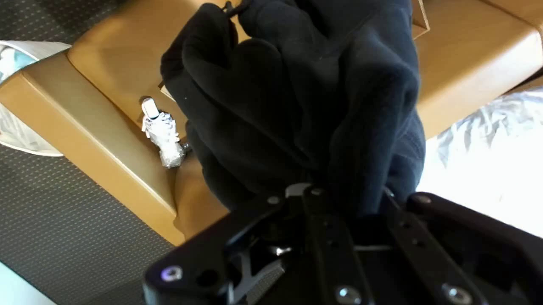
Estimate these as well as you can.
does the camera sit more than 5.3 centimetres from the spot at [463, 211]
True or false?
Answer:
true
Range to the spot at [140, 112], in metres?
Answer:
That's 1.068 metres.
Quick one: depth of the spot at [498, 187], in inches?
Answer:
Estimated at 47.9 inches.
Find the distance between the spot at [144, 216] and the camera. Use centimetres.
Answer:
Somewhere near 96.6 centimetres.
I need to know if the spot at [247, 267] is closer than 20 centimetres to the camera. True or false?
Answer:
true
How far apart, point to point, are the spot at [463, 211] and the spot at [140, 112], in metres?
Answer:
It comes to 1.101 metres.
